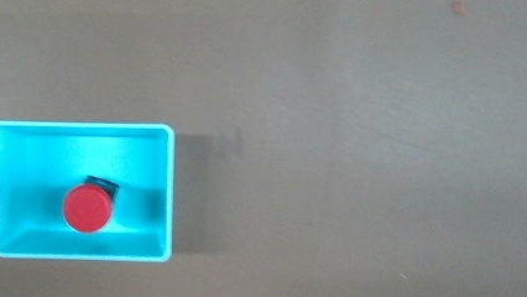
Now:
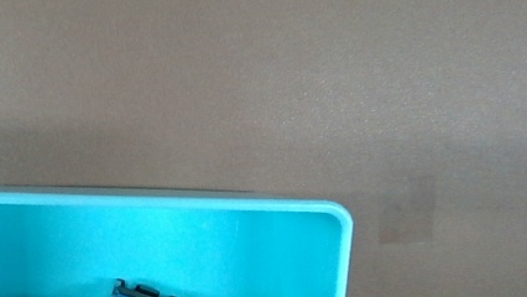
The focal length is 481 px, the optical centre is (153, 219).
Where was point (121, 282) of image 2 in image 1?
[91, 176]
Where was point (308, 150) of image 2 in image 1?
[180, 114]
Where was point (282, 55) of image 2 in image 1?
[166, 69]
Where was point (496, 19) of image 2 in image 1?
[263, 52]
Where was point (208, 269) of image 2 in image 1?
[135, 172]
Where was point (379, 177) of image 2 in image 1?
[215, 126]
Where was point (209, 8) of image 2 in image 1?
[132, 48]
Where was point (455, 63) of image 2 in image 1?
[247, 72]
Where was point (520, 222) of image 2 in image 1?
[285, 148]
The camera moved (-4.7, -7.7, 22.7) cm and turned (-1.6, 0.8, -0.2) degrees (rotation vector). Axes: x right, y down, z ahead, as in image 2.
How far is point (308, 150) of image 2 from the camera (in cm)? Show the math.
Match in image 1: (180, 114)
Lens distortion: small
Without the rotation = (180, 114) rotated by (1.6, -0.8, 0.2) degrees = (174, 100)
Shift in x = 174 − 308 = -134 px
Pixels from centre = 174 − 153 = 21 px
Depth = (focal length × move right − pixels from centre × move ahead) ÷ shift = (481 × (-4.7) − 21 × 22.7) ÷ (-134) = (-2260.7 − 476.7) ÷ (-134) = -2737.4 ÷ (-134) = 20.4 cm
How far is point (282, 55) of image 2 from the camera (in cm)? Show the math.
Match in image 1: (166, 69)
Lens distortion: small
Without the rotation = (166, 69) rotated by (1.6, -0.8, 0.2) degrees = (160, 54)
Shift in x = 160 − 282 = -122 px
Pixels from centre = 160 − 153 = 7 px
Depth = (focal length × move right − pixels from centre × move ahead) ÷ shift = (481 × (-4.7) − 7 × 22.7) ÷ (-122) = (-2260.7 − 158.9) ÷ (-122) = -2419.6 ÷ (-122) = 19.8 cm
